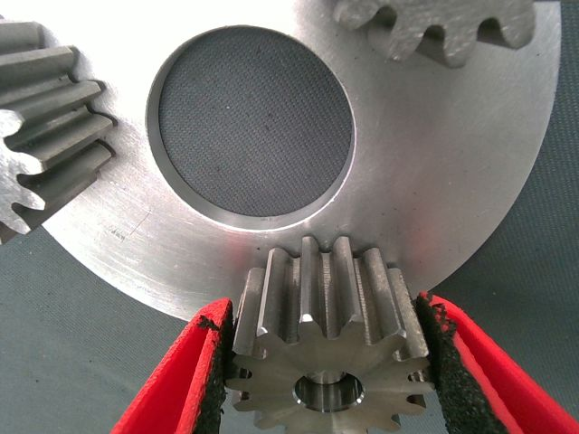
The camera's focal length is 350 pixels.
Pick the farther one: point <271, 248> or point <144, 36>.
point <271, 248>
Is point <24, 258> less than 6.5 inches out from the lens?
yes
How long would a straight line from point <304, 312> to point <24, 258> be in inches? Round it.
approximately 4 inches
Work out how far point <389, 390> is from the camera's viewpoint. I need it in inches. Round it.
approximately 3 inches
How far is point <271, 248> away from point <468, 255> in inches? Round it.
approximately 2 inches
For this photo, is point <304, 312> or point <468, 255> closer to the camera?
point <304, 312>
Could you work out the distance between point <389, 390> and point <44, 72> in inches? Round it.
approximately 4 inches
